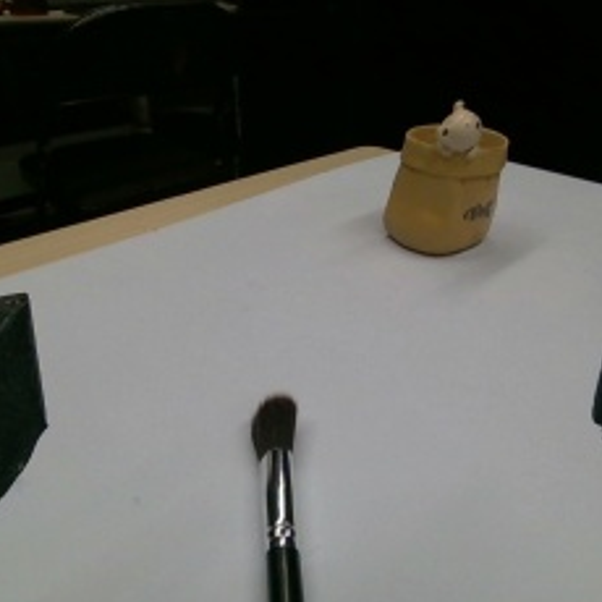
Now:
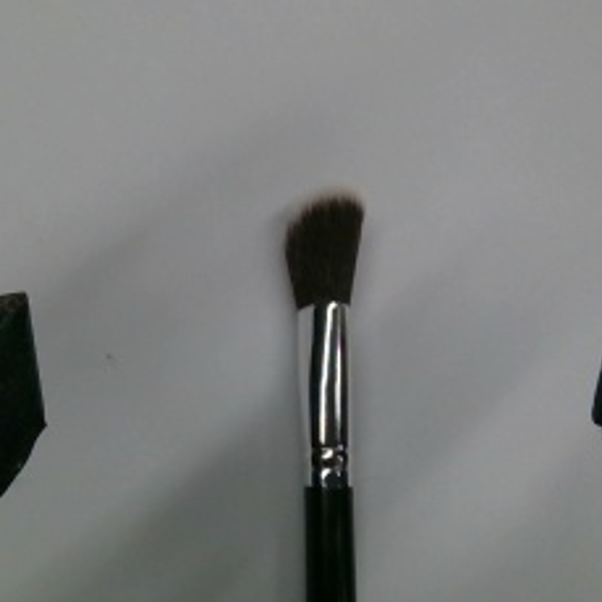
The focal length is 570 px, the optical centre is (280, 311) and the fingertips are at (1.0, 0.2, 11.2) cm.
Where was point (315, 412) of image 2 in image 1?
[270, 506]
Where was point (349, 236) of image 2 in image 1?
[288, 415]
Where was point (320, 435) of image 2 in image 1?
[275, 520]
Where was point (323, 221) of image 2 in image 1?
[270, 407]
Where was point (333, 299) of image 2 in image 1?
[280, 447]
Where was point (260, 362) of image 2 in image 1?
[234, 493]
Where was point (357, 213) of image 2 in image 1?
[292, 406]
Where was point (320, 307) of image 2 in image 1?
[272, 452]
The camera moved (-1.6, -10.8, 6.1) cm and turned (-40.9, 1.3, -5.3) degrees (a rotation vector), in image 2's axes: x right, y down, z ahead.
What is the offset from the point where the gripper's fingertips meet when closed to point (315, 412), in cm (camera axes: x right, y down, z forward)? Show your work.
Match in image 1: (270, 506)
Lens distortion: small
With the camera's turn undone = (270, 506) rotated by (40.9, -1.3, 5.3) degrees = (258, 79)
Parallax in y = 79 - 412 = -333 px
Pixels from centre = 79 - 311 = -232 px
Depth = (focal length * move down - pixels from centre * move ahead) / parallax = (570 * (-10.8) - (-232) * 6.1) / (-333) = (-6156 - (-1415.2)) / (-333) = -4740.8 / (-333) = 14.2 cm
Right of the camera = (x - centre x) * depth / focal length = (315 - 280) * 14.2 / 570 = 0.9 cm
Down from the camera = (y - centre y) * depth / focal length = (412 - 311) * 14.2 / 570 = 2.5 cm
Offset = (right, down, depth) - fingertips = (0.9, 2.5, 14.2) - (1.0, 0.2, 11.2) = (-0.1, 2.3, 3.0) cm
Would the fingertips close on that exact spot? no
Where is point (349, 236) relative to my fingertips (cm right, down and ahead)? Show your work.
Match in image 1: (288, 415)
Lens distortion: small
With the camera's turn undone = (288, 415) rotated by (40.9, -1.3, 5.3) degrees = (285, -25)
Parallax in y = -25 - 236 = -261 px
Pixels from centre = -25 - 311 = -336 px
Depth = (focal length * move down - pixels from centre * move ahead) / parallax = (570 * (-10.8) - (-336) * 6.1) / (-261) = (-6156 - (-2049.6)) / (-261) = -4106.4 / (-261) = 15.7 cm
Right of the camera = (x - centre x) * depth / focal length = (349 - 280) * 15.7 / 570 = 1.9 cm
Down from the camera = (y - centre y) * depth / focal length = (236 - 311) * 15.7 / 570 = -2.1 cm
Offset = (right, down, depth) - fingertips = (1.9, -2.1, 15.7) - (1.0, 0.2, 11.2) = (0.9, -2.3, 4.5) cm
Would the fingertips close on that exact spot? no
